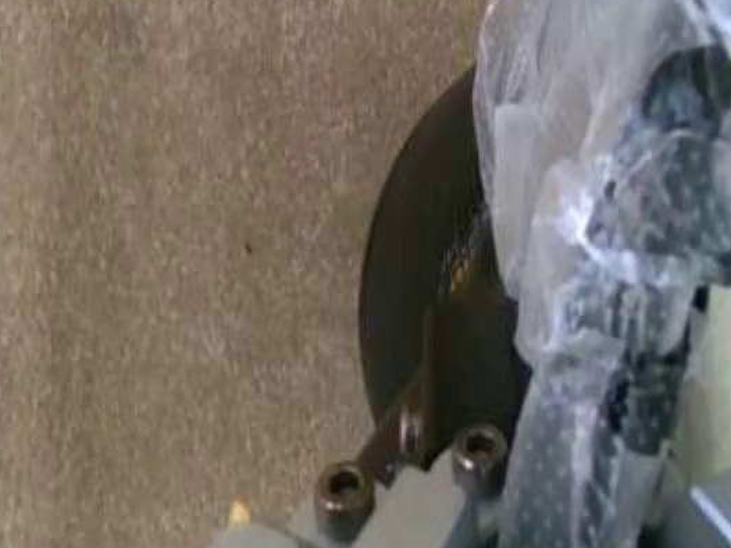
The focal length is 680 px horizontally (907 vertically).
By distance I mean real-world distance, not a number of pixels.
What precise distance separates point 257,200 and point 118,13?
9.6cm

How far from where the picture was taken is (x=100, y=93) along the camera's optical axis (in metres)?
0.35

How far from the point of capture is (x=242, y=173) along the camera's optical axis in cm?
36.9

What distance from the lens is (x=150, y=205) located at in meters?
0.36

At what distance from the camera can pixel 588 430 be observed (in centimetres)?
8.8

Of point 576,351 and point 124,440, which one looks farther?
point 124,440

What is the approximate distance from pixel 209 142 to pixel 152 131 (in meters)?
0.03

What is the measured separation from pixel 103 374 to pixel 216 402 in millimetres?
55

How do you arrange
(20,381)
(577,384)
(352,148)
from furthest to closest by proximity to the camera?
(352,148) → (20,381) → (577,384)

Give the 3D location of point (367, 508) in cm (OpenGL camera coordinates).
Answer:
(0.1, -2.6, -9.9)

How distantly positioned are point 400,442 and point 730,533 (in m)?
0.06

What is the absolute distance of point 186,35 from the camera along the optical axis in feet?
1.19

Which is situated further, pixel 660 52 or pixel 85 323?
pixel 85 323

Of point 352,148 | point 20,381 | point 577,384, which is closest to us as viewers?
point 577,384

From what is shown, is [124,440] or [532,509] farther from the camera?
[124,440]

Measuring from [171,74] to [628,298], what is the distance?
1.031 ft

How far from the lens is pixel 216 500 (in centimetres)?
36.5

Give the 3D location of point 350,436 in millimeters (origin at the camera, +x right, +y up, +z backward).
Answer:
(-7, -68, -381)

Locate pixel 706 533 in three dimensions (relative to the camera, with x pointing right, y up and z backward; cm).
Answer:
(4.4, -2.5, -8.1)

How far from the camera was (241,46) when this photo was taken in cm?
36.9

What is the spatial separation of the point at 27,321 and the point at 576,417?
32.0 cm

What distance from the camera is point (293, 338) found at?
375 mm

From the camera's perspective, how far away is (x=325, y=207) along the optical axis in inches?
14.89
